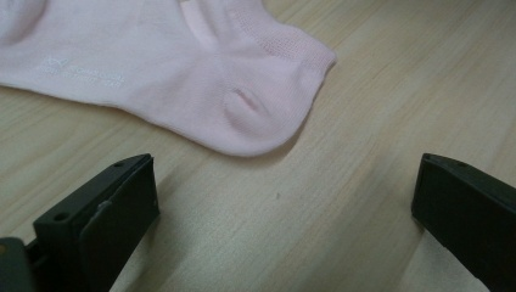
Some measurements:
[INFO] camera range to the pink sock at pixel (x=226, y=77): 12.0 cm
